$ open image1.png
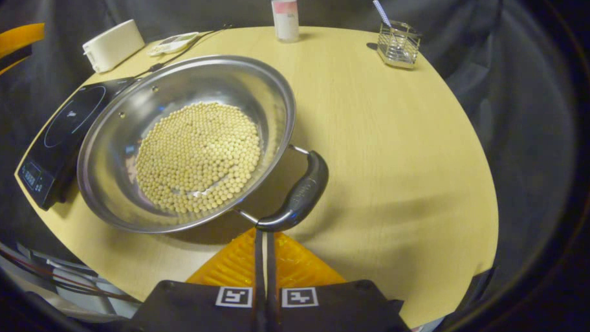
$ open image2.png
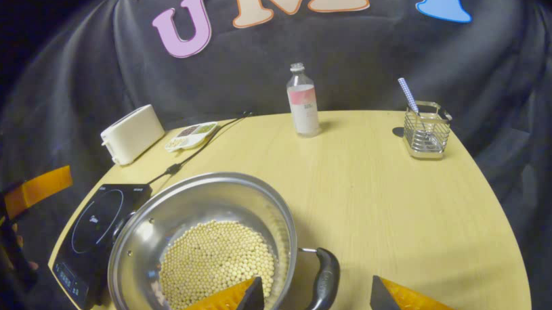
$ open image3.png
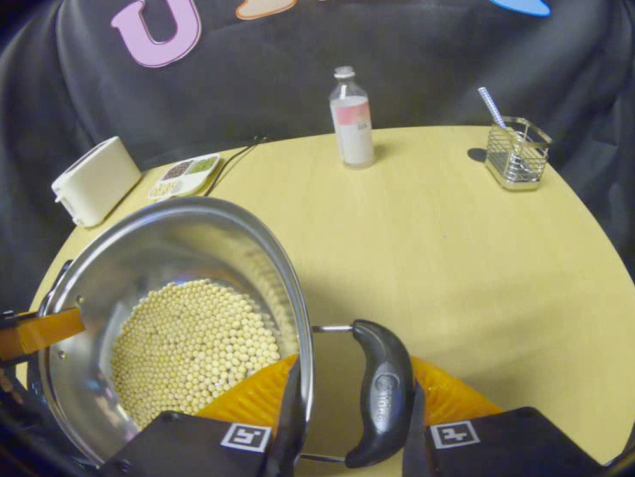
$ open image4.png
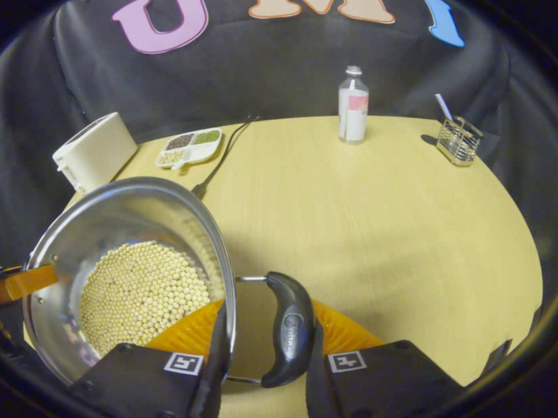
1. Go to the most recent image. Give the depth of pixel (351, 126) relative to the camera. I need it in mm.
404 mm.
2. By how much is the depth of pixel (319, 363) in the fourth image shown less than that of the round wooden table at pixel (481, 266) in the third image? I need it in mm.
218 mm.
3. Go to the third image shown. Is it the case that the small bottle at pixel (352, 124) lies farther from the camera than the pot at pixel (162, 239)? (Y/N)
Y.
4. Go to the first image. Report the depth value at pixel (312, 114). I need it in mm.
298 mm.
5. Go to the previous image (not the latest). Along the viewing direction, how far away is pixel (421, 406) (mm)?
78 mm.
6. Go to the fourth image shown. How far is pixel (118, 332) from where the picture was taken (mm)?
139 mm.
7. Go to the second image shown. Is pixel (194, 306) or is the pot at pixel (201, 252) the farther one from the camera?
The pot at pixel (201, 252).
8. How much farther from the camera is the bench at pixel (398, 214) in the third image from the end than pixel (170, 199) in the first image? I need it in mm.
67 mm.
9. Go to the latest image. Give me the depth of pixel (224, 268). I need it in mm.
120 mm.
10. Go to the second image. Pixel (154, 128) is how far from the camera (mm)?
729 mm.
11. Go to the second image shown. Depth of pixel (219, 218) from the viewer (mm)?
317 mm.
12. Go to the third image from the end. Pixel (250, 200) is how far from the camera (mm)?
286 mm.
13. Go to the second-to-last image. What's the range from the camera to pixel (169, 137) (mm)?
635 mm.
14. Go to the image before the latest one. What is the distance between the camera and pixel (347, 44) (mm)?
422 mm.
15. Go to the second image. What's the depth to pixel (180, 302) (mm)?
209 mm.
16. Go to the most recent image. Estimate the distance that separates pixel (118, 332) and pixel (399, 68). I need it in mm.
816 mm.
